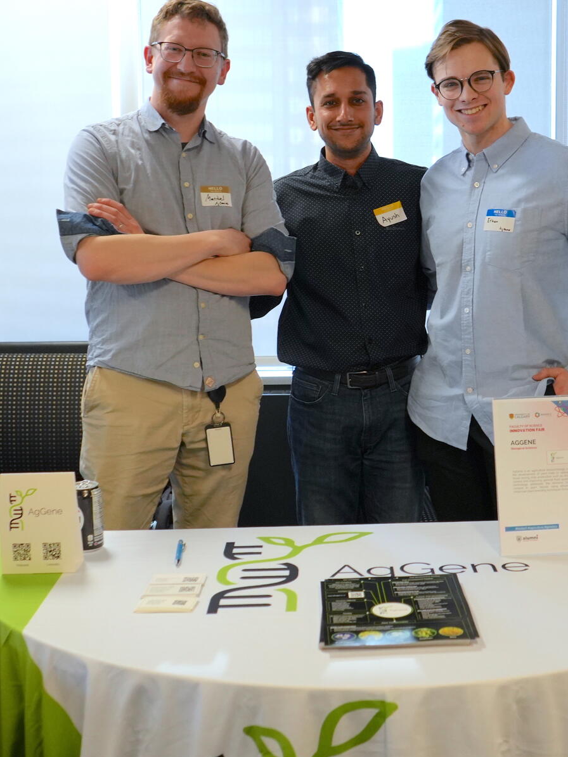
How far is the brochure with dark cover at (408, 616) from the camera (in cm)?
124.8
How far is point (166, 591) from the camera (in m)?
1.336
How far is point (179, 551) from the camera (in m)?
1.515
